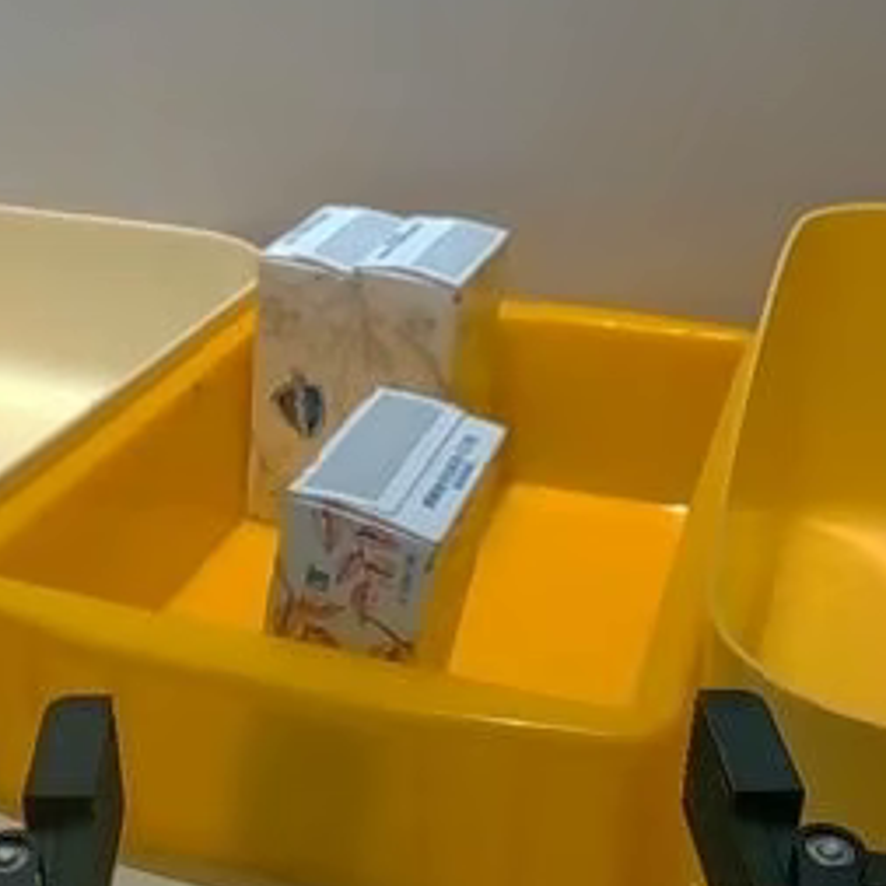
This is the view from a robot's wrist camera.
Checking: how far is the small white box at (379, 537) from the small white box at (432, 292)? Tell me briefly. 15.2 cm or so.
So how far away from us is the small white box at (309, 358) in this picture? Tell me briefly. Approximately 45.2 cm.
